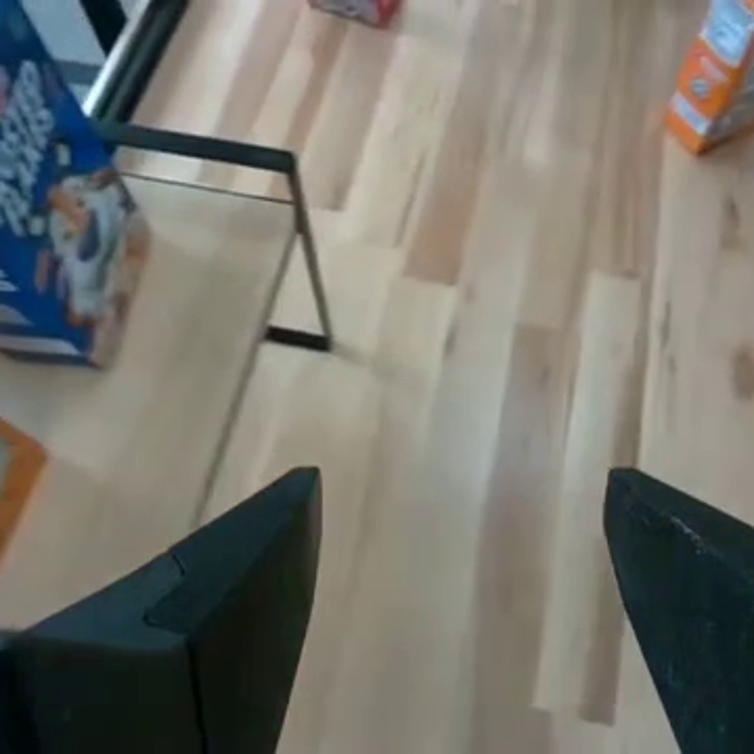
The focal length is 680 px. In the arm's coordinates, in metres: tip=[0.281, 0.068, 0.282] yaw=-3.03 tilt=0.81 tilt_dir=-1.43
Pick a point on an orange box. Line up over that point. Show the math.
Orange box: at (752, 42)
Spot straight below the gripper: (447, 652)
Error right in the image ~ 0.198 m
Error up in the image ~ 0.349 m
Image right, in the arm's axes = (cos(yaw), sin(yaw)) = (cos(-3.03), sin(-3.03)) = (-0.994, -0.111)
Image up, in the arm's axes = (-sin(yaw), cos(yaw)) = (0.111, -0.994)
Move = error right * image right + error up * image up = 0.198 * (-0.994, -0.111) + 0.349 * (0.111, -0.994) = (-0.158, -0.369) m
Target = tip + move = (0.281, 0.068) + (-0.158, -0.369) = (0.123, -0.301) m
Distance to move = sqrt((-0.158)**2 + (-0.369)**2) = 0.401 m
Lined up before the move (within 0.02 m)? 0.401 >= 0.02, so no
